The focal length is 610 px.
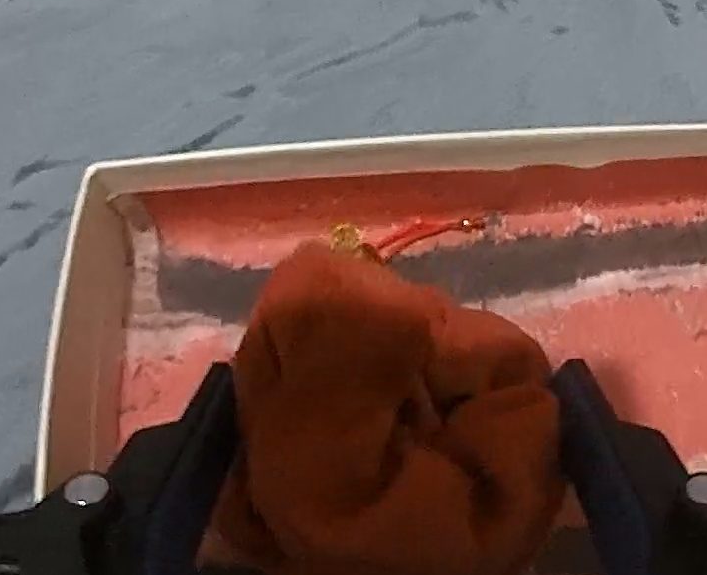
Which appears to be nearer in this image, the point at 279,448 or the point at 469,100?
the point at 279,448

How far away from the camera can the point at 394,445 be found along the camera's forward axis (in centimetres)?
10.1

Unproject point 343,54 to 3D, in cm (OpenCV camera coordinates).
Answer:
(-0.4, -8.2, 20.6)

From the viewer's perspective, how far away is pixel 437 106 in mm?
193

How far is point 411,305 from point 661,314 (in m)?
0.097

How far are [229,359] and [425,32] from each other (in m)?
0.136

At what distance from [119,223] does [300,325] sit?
0.280 ft

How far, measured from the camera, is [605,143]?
0.148 m

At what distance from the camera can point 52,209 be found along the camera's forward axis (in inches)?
7.16

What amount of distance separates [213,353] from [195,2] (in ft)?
0.489

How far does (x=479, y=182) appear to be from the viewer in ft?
0.513

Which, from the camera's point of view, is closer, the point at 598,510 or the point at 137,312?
the point at 598,510

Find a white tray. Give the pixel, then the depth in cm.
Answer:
(72, 311), 13.2 cm

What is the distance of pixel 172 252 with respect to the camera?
0.167 metres

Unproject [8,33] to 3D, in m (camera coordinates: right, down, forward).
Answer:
(-0.156, -0.106, 0.224)

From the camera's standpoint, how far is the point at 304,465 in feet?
0.322

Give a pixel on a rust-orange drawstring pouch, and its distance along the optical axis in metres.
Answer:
[392, 429], 0.100 metres

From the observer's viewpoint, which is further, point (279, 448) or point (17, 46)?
point (17, 46)

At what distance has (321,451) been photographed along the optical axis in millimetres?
98
